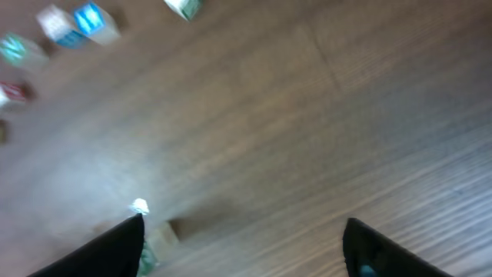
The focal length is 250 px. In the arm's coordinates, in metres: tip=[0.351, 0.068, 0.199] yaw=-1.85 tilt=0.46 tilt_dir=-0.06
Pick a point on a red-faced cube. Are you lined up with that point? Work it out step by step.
Red-faced cube: pixel (12, 96)
Going straight down, the gripper lands at: (263, 169)
Error right in the image ≈ -0.335 m
Error up in the image ≈ 0.092 m
Image right, in the arm's axes = (cos(yaw), sin(yaw)) = (cos(-1.85), sin(-1.85)) = (-0.276, -0.961)
Image up, in the arm's axes = (-sin(yaw), cos(yaw)) = (0.961, -0.276)
Move = error right × image right + error up × image up = -0.335 × (-0.276, -0.961) + 0.092 × (0.961, -0.276) = (0.181, 0.297) m
Goal = tip + move = (0.351, 0.068) + (0.181, 0.297) = (0.532, 0.365) m
Length of the move = √(0.181² + 0.297²) = 0.348 m
Lined up (within 0.02 m)? 0.348 ≥ 0.02, so no
